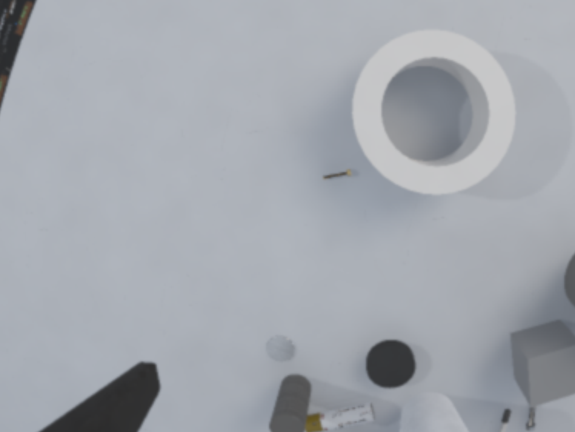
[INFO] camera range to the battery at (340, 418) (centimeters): 38.7
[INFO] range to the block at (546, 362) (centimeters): 31.6
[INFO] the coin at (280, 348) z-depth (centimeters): 39.7
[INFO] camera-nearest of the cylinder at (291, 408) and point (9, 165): cylinder at (291, 408)
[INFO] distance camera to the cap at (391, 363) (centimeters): 37.4
